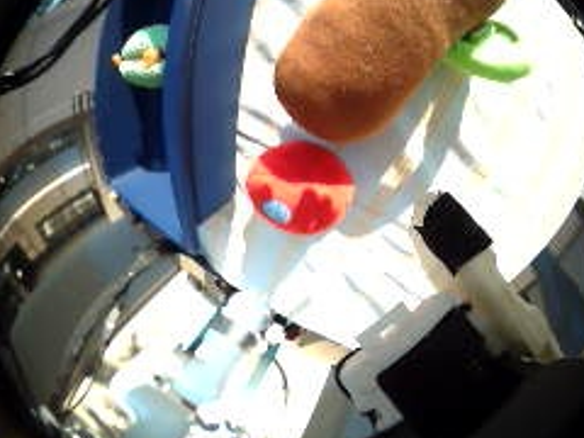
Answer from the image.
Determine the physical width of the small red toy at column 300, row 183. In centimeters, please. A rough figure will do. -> Roughly 7 centimetres
